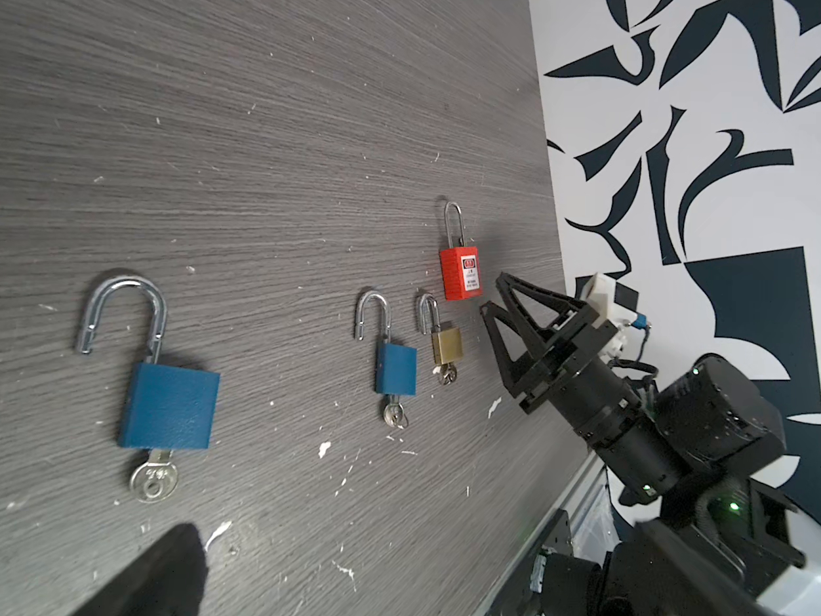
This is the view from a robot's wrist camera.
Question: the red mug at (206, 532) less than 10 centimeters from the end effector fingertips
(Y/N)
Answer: no red mug visible

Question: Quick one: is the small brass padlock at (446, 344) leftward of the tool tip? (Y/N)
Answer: N

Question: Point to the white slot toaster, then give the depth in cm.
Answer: no white slot toaster visible

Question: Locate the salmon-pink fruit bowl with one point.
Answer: no salmon-pink fruit bowl in view

